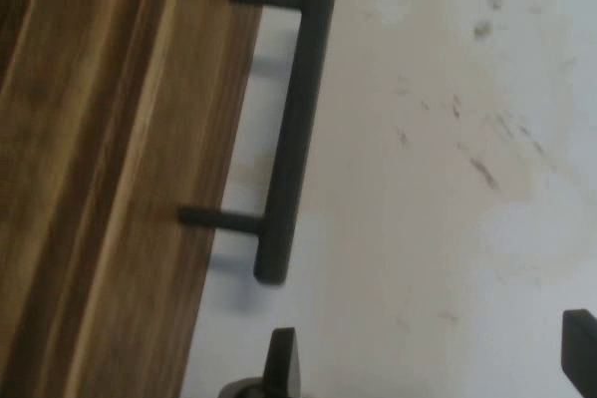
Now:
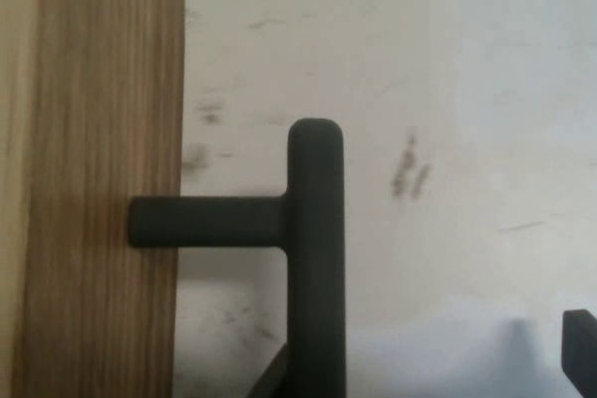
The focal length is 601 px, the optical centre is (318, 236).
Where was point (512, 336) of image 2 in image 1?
out of view
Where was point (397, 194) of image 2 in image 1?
out of view
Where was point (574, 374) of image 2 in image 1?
on the gripper
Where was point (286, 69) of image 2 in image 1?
out of view
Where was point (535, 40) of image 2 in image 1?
out of view
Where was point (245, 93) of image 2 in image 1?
out of view
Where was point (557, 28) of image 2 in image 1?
out of view
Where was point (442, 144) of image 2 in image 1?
out of view
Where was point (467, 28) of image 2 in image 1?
out of view
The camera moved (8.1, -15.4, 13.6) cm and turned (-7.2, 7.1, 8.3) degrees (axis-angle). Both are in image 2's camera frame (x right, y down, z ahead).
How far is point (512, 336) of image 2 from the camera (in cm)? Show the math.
Same point in image 1: out of view, so can't triangulate
Depth ≈ 21.6 cm
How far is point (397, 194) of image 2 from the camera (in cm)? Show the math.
Same point in image 1: out of view, so can't triangulate
Depth ≈ 22.4 cm
